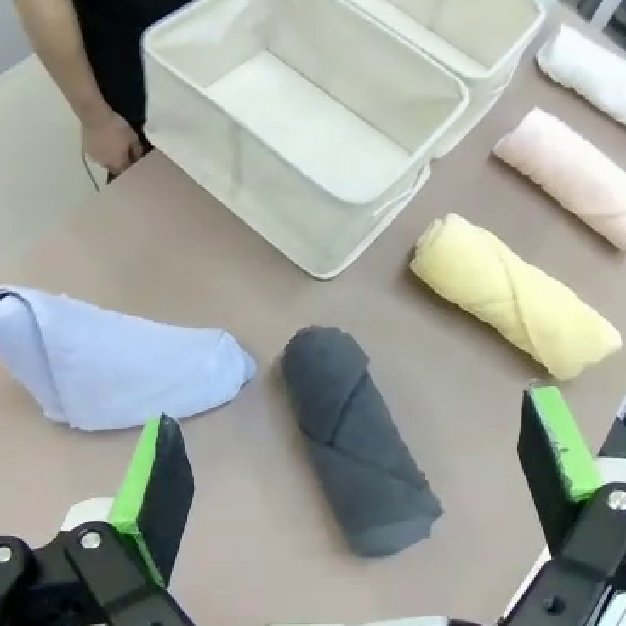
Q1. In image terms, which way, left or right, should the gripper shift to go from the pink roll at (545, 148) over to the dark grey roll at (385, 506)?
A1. Left.

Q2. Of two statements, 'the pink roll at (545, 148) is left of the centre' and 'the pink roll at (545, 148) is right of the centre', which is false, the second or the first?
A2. The first.

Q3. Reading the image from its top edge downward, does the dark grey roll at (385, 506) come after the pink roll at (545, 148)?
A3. Yes.

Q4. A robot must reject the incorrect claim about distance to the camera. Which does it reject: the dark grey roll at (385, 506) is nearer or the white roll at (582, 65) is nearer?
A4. The white roll is nearer.

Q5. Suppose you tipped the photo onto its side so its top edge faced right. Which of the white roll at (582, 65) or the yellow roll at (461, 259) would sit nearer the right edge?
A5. The white roll.

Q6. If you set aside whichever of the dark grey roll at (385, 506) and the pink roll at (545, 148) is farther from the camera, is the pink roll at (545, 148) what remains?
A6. No.

